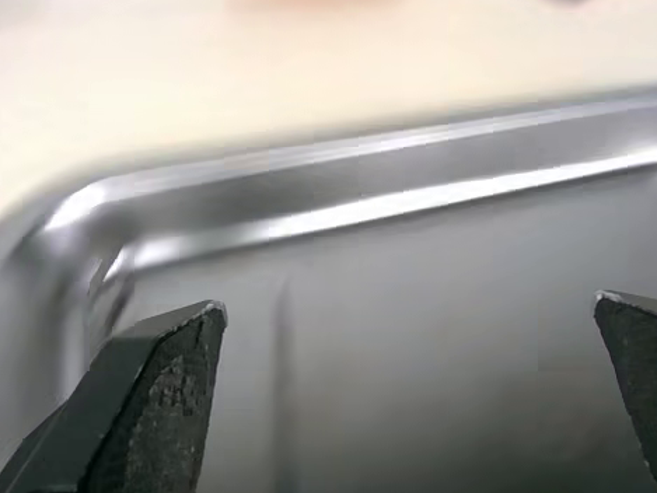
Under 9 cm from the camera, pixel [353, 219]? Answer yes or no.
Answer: No.
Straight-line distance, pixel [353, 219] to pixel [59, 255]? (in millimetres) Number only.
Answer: 100
